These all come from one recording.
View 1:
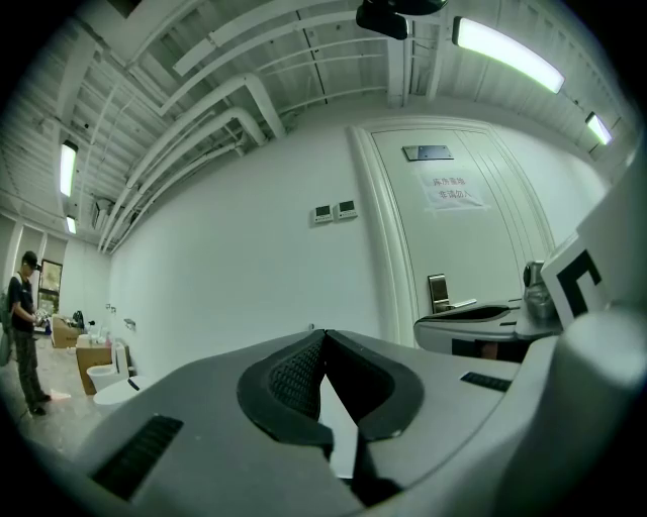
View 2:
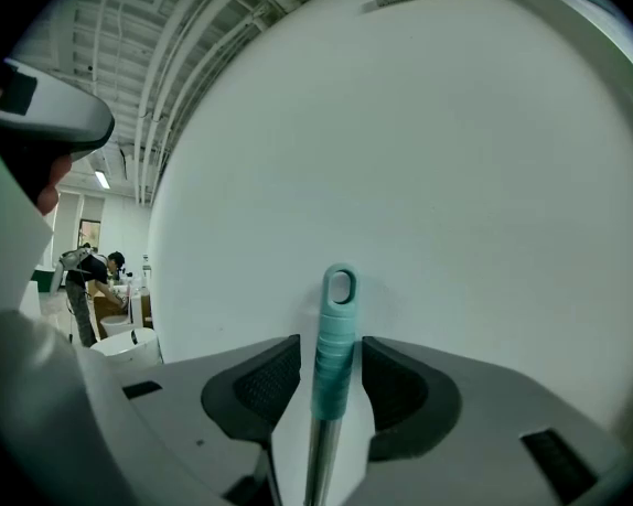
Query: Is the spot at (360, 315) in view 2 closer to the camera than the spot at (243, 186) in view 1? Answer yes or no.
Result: Yes
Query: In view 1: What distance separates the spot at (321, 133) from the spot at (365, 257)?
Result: 94.4 centimetres
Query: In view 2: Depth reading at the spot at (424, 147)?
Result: 8.8 centimetres
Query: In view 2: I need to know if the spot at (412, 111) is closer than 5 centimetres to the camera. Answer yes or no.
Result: No
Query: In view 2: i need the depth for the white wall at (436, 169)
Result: 8.4 centimetres
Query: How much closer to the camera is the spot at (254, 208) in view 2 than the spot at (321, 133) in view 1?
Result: 72.9 centimetres
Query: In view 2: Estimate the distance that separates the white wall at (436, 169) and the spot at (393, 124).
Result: 5.1 centimetres
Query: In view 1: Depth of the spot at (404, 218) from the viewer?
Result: 65.8 centimetres
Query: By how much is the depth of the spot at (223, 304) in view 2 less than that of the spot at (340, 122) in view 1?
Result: 70.0 centimetres
